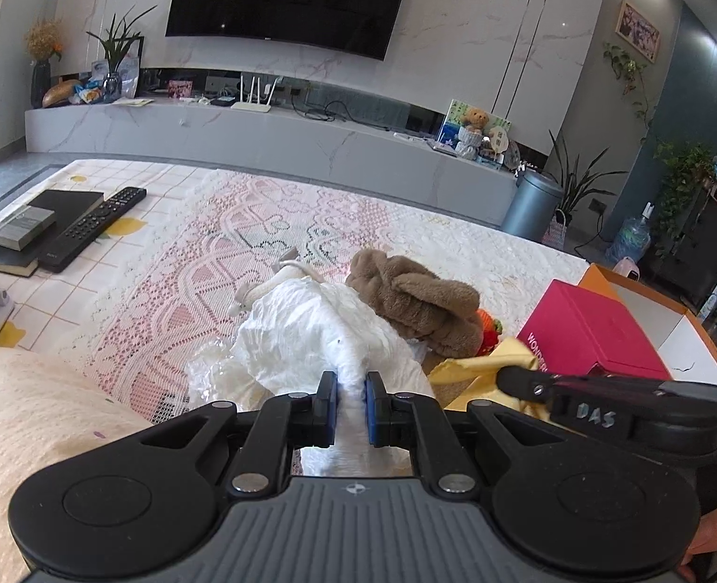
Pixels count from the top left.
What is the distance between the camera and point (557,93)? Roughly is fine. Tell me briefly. Approximately 1.6 m.
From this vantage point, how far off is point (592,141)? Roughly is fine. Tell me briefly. I'd say 1.8 m.
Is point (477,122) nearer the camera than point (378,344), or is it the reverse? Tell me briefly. Point (378,344) sits closer.
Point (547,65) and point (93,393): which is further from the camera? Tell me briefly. It's point (547,65).
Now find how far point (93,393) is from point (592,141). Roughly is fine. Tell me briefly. 2.6 m or so.
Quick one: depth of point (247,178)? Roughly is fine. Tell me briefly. Maybe 0.6 m.
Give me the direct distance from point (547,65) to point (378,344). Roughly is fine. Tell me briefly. It comes to 2.2 m.
